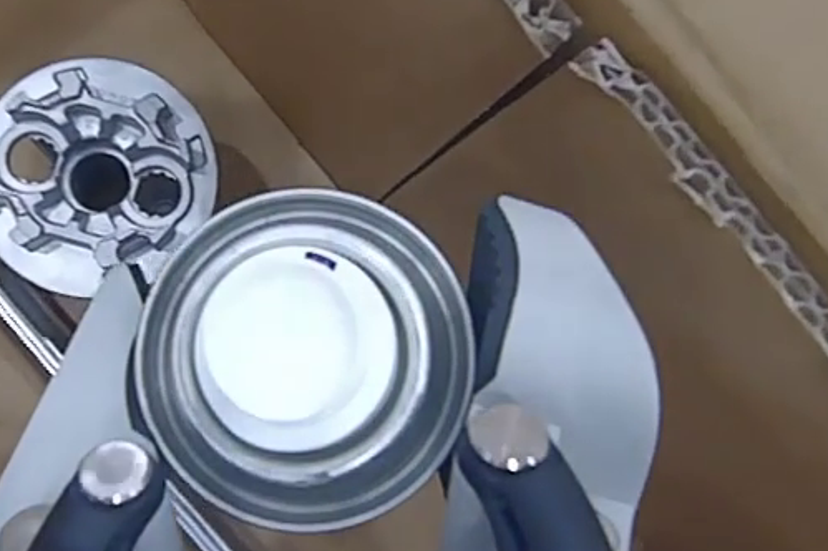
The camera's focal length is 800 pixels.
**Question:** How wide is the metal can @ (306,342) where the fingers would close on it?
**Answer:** Probably around 4.0 centimetres.

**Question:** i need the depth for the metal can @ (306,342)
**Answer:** It's roughly 9.1 centimetres from the lens.

